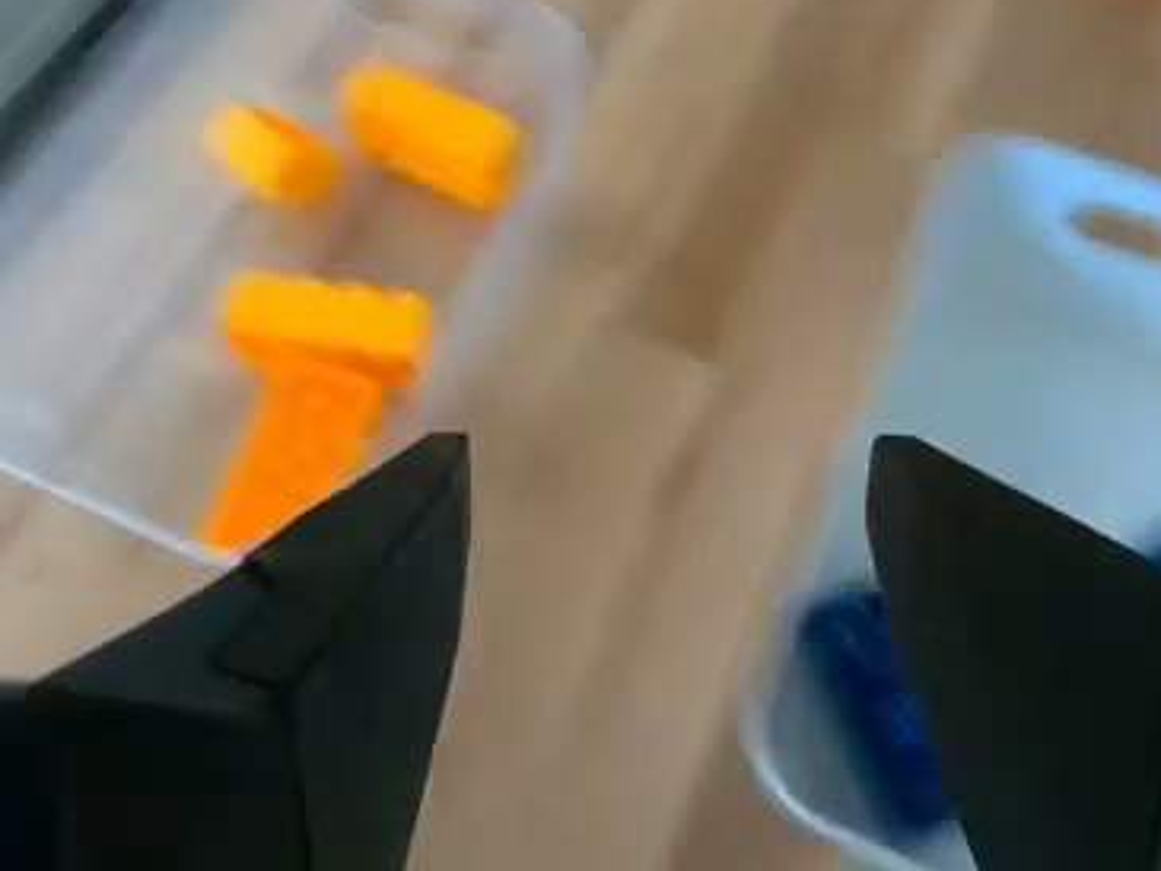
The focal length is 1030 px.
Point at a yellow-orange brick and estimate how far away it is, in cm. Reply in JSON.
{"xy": [354, 325], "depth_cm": 32.7}
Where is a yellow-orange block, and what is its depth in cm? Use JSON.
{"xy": [262, 144], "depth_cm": 36.1}
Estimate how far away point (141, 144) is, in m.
0.40
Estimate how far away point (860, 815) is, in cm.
28.4
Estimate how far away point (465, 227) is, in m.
0.38
